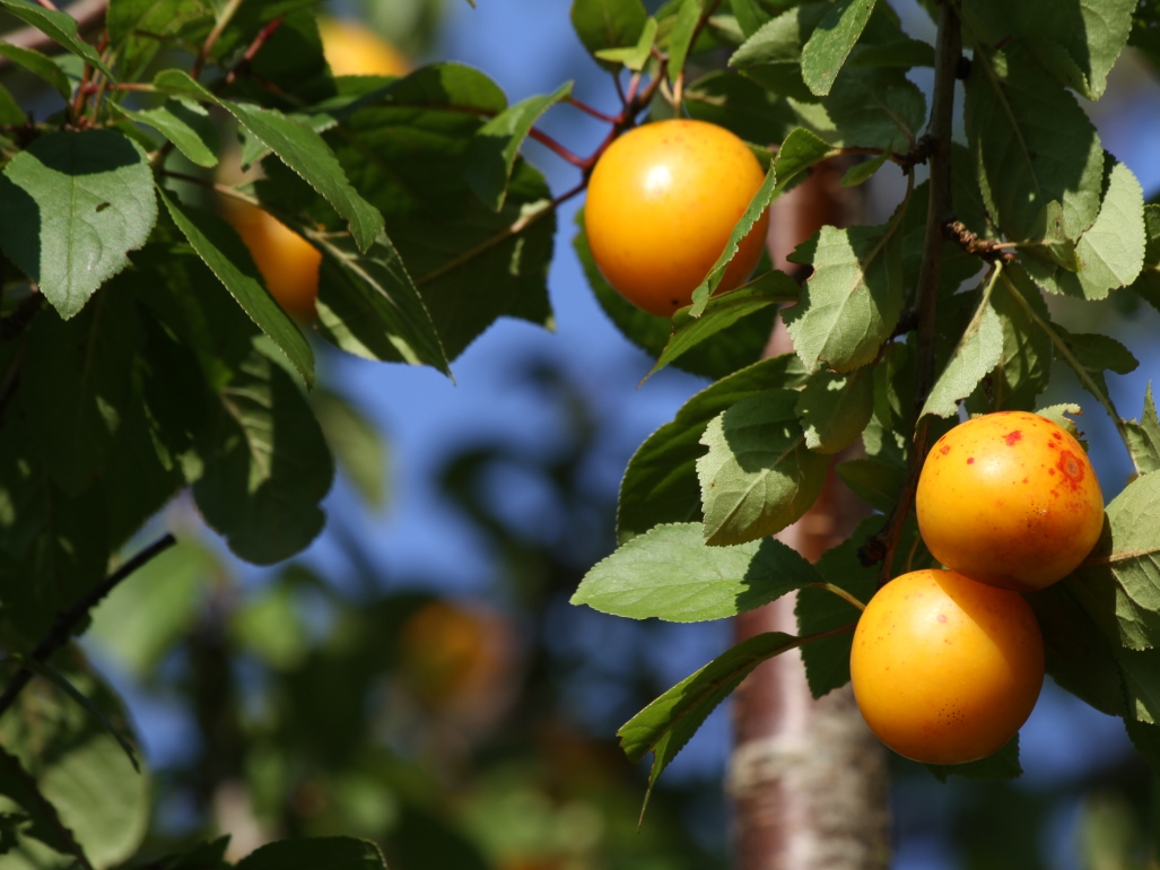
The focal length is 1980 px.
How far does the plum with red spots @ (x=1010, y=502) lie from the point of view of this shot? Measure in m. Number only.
0.330
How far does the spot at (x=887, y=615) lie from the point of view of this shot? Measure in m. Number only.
0.345
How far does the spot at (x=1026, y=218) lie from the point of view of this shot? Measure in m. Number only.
0.361
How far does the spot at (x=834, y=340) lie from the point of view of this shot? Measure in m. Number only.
0.350
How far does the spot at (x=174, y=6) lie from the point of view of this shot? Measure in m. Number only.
0.399
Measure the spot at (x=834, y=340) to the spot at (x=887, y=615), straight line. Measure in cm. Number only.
4.9
